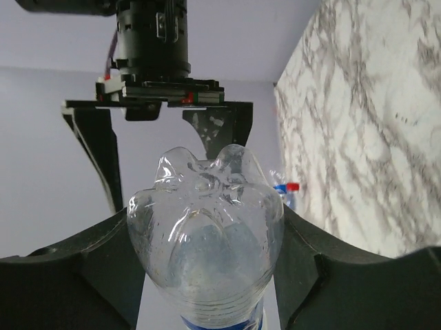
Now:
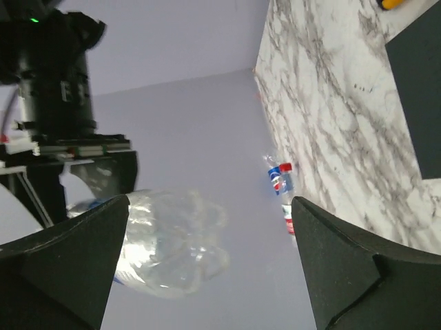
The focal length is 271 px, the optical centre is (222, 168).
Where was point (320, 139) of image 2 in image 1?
[339, 165]
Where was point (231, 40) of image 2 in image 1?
[261, 48]
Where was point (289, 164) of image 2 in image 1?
[297, 184]
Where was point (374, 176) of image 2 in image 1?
[399, 213]
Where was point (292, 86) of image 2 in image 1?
[318, 106]
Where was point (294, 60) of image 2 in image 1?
[326, 80]
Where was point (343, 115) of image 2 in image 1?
[374, 144]
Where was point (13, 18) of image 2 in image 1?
moved
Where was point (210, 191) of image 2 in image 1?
hidden
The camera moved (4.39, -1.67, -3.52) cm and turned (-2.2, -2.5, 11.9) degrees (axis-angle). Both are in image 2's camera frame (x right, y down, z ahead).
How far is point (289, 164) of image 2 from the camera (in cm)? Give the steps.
Same point in image 1: (297, 184)
Lens distortion: small
Without the rotation = (297, 184) rotated by (2.2, 2.5, -11.9) degrees = (310, 157)
Parallax in x = 310 − 289 = 21 px
Pixels from centre = 310 − 222 = 88 px
Depth = (focal length × move right − pixels from centre × move ahead) / parallax = (271 × 4.39 − 88 × (-3.52)) / 21 = (1189.69 − (-309.76)) / 21 = 1499.45 / 21 = 71.4 cm
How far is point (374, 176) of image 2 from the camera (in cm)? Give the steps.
Same point in image 1: (399, 213)
Lens distortion: small
Without the rotation = (399, 213) rotated by (2.2, 2.5, -11.9) degrees = (420, 164)
Parallax in x = 420 − 374 = 46 px
Pixels from centre = 420 − 222 = 198 px
Depth = (focal length × move right − pixels from centre × move ahead) / parallax = (271 × 4.39 − 198 × (-3.52)) / 46 = (1189.69 − (-696.96)) / 46 = 1886.65 / 46 = 41.0 cm
